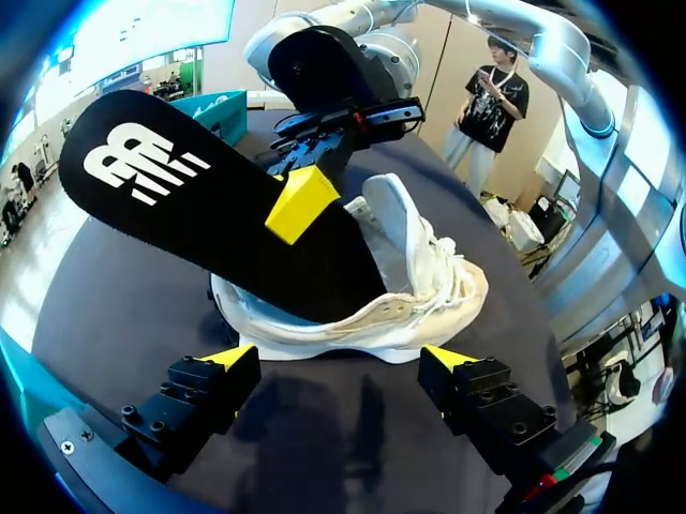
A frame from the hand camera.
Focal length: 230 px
the depth at the point at column 217, row 345? Reply in plain English.
Somewhere near 19.5 centimeters.
Estimate how far from the lens the point at column 280, row 238 is. Reply in plain English.
It's roughly 11.6 centimeters from the lens.
What depth would a depth sensor at the camera report for the point at column 270, row 267? Reply in plain English.
It's 11.6 centimeters away.
The point at column 507, row 338 vs the point at column 314, row 422, which is nearer the lens? Reply in plain English.
That's the point at column 314, row 422.
Estimate depth: the point at column 291, row 301. Reply in plain English.
About 13.0 centimeters from the camera.
